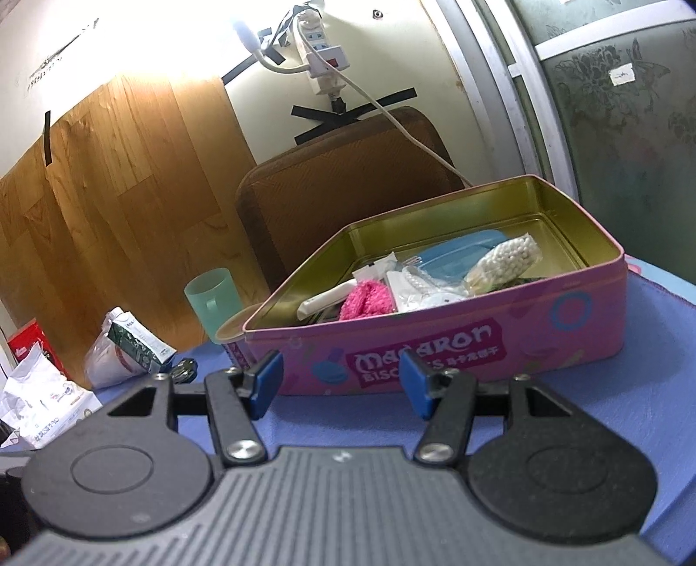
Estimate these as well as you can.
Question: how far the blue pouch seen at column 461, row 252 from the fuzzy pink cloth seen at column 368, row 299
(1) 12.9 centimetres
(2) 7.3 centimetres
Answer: (1)

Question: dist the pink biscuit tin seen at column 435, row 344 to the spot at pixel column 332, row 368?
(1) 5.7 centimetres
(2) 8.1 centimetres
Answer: (2)

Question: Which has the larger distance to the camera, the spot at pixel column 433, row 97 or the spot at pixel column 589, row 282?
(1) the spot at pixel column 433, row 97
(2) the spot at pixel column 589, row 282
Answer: (1)

